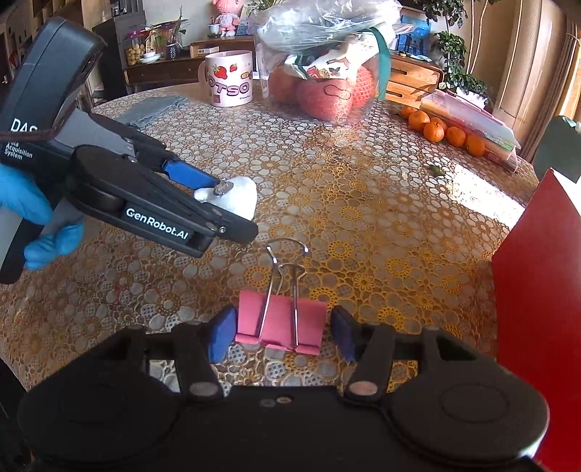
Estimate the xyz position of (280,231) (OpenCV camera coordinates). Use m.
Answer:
(-0.003, -0.013, 0.221)

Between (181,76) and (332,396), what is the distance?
89.14 inches

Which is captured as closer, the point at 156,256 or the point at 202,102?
the point at 156,256

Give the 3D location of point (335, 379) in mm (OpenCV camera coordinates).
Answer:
(30, 77, 143)

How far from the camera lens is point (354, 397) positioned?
0.052 m

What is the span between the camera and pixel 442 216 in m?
0.240

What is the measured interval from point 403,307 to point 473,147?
0.340 metres

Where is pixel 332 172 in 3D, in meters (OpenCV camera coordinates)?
(0.051, -0.081, 0.280)

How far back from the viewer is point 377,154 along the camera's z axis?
0.312 metres

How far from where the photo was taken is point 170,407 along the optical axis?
0.045m

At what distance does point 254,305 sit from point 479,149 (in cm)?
42.6

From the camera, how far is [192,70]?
161.1 centimetres

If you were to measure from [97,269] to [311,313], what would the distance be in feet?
0.599

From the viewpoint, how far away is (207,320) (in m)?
0.168

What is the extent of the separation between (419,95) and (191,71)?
1.576 m

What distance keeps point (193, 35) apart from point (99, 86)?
121.9 cm

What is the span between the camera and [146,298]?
176 millimetres

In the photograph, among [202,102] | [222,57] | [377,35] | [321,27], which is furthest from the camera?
[202,102]

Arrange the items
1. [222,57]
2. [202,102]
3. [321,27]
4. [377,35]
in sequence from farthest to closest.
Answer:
1. [202,102]
2. [222,57]
3. [321,27]
4. [377,35]

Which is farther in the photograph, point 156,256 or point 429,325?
point 156,256

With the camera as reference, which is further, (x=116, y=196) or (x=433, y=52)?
(x=433, y=52)

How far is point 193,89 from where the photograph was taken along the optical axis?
50.7 centimetres

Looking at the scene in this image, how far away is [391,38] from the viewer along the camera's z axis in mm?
277
